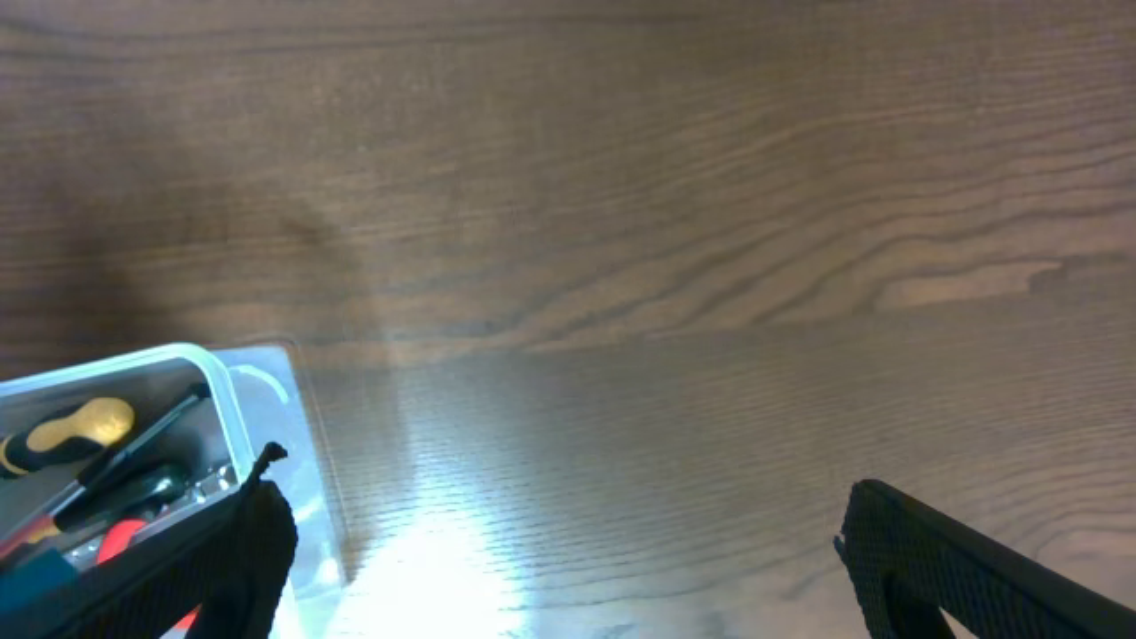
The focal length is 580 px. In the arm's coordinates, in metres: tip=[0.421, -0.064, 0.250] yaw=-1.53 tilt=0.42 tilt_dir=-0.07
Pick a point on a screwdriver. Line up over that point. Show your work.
Screwdriver: at (77, 433)
Going straight down, the gripper lands at: (543, 369)
Error right in the image ≈ -0.258 m
Error up in the image ≈ -0.034 m
Image right, in the arm's axes = (cos(yaw), sin(yaw)) = (cos(-1.53), sin(-1.53)) = (0.041, -0.999)
Image up, in the arm's axes = (-sin(yaw), cos(yaw)) = (0.999, 0.041)
Move = error right × image right + error up × image up = -0.258 × (0.041, -0.999) + (-0.034) × (0.999, 0.041) = (-0.045, 0.256) m
Target = tip + move = (0.421, -0.064) + (-0.045, 0.256) = (0.376, 0.192) m
Distance to move = √((-0.045)² + 0.256²) = 0.260 m
Lined up to begin with (within 0.02 m)? 0.260 ≥ 0.02, so no
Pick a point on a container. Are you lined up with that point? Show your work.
Container: at (254, 414)
Going straight down, the gripper lands at: (543, 369)
Error right in the image ≈ -0.176 m
Error up in the image ≈ -0.029 m
Image right, in the arm's axes = (cos(yaw), sin(yaw)) = (cos(-1.53), sin(-1.53)) = (0.041, -0.999)
Image up, in the arm's axes = (-sin(yaw), cos(yaw)) = (0.999, 0.041)
Move = error right × image right + error up × image up = -0.176 × (0.041, -0.999) + (-0.029) × (0.999, 0.041) = (-0.036, 0.175) m
Target = tip + move = (0.421, -0.064) + (-0.036, 0.175) = (0.385, 0.111) m
Distance to move = √((-0.036)² + 0.175²) = 0.179 m
Lined up (within 0.02 m)? 0.179 ≥ 0.02, so no
